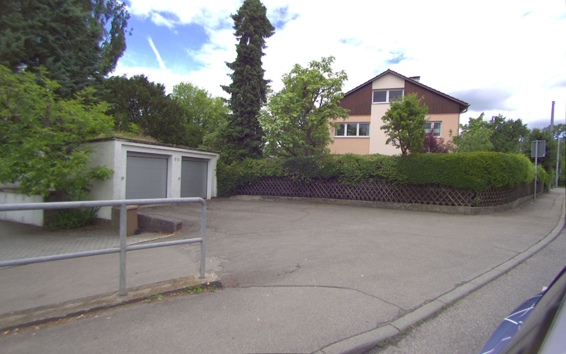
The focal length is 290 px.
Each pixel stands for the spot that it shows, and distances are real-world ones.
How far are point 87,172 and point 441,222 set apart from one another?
475 inches

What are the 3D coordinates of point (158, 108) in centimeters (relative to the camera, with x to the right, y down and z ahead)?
(-1011, -522, 2448)

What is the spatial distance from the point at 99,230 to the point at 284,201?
7.92 meters

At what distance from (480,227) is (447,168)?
328 cm

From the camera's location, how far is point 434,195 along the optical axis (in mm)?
11579

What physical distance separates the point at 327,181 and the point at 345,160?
142cm

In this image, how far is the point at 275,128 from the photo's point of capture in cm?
1354

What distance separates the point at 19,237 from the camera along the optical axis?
30.6 ft

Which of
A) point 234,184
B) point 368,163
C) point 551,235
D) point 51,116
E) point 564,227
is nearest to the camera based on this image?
point 551,235

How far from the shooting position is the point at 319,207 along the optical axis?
1218 cm

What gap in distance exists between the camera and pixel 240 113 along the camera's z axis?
53.2 feet

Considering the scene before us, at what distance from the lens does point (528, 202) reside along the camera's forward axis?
14.4 meters

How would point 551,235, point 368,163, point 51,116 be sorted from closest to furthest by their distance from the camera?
point 551,235 < point 51,116 < point 368,163

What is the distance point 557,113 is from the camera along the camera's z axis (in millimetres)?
27824

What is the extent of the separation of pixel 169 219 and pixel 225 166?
667 centimetres

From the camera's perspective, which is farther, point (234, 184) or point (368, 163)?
point (234, 184)

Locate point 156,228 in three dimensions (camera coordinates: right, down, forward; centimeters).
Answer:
(-406, 173, 966)

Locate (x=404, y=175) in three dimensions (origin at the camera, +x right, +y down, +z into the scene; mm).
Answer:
(5038, 87, 11731)

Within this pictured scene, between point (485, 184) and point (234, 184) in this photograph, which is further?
point (234, 184)

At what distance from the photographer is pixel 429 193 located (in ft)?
38.9

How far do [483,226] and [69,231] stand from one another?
517 inches

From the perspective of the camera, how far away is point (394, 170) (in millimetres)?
11962

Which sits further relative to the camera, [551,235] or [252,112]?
[252,112]
